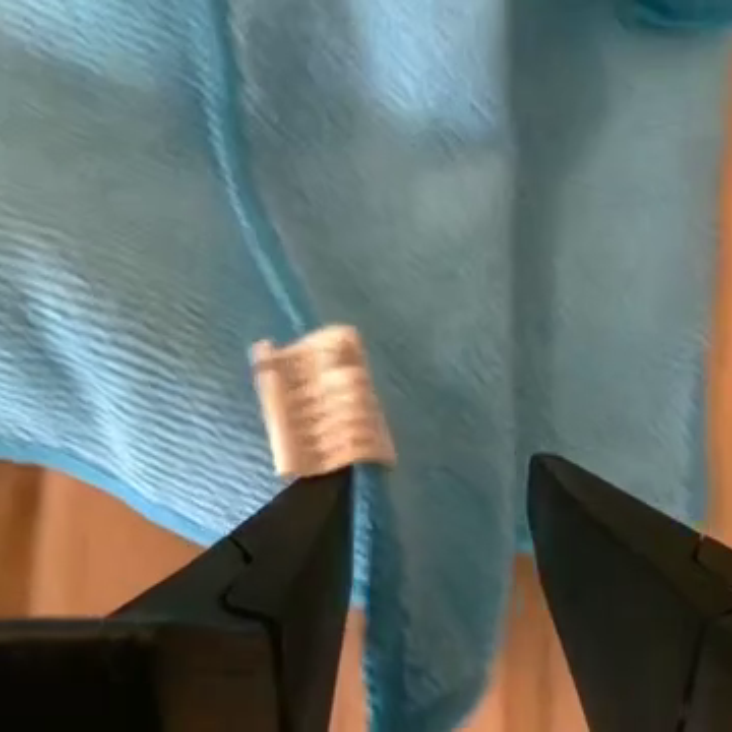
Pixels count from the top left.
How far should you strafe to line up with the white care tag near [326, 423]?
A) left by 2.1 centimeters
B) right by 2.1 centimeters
A

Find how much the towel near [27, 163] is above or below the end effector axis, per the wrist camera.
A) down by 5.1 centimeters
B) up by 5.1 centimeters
B

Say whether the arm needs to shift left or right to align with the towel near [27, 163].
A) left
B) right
A

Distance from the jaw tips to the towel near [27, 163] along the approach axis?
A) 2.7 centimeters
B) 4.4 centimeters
A

